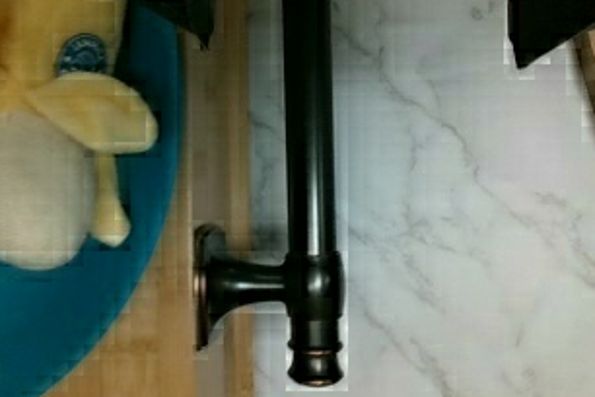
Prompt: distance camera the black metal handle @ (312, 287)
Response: Somewhere near 0.256 m.

